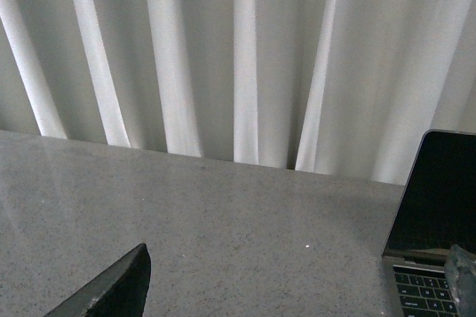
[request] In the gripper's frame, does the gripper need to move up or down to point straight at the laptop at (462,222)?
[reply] Down
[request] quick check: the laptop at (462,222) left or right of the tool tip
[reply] Right
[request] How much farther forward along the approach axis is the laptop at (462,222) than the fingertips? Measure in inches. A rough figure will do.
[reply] 11 inches
